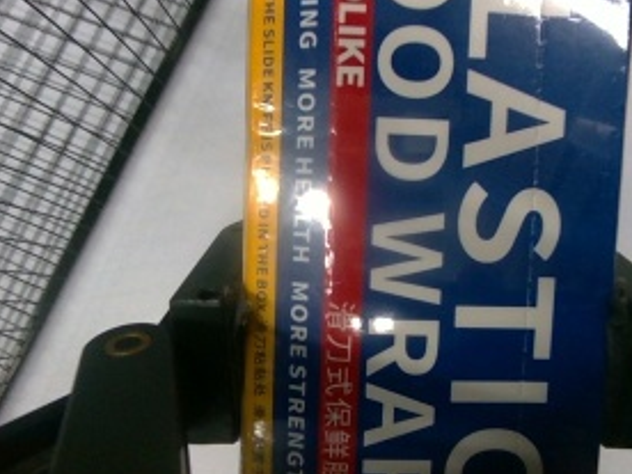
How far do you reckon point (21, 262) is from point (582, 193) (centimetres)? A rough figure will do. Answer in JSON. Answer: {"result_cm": 25}
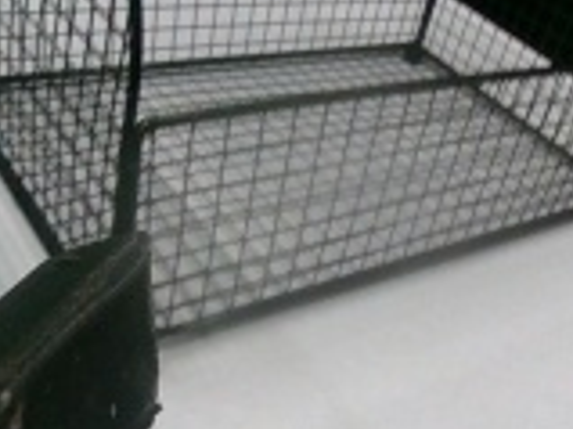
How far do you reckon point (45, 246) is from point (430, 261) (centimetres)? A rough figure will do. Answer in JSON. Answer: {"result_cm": 17}
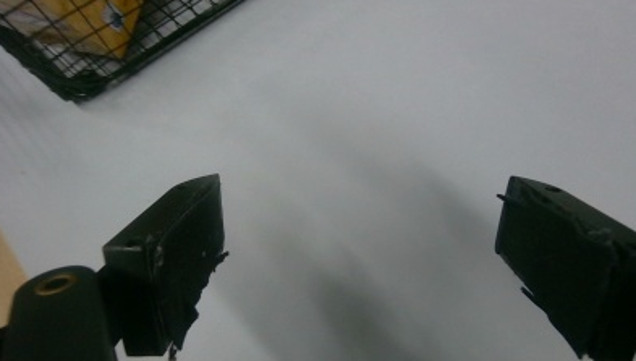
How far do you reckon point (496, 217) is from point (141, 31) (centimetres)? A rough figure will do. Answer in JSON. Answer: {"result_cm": 23}
